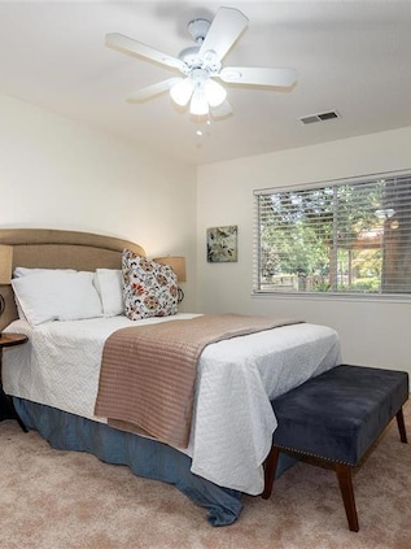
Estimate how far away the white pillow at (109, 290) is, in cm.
332.0
